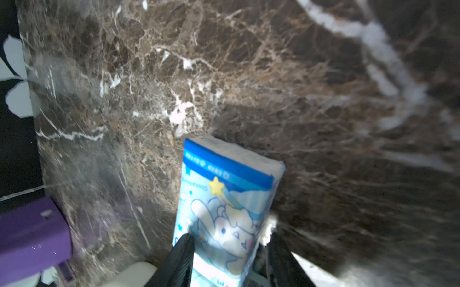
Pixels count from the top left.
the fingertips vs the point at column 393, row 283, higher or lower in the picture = higher
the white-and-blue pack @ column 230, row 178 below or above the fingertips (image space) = above
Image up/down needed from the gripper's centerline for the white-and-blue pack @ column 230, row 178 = up
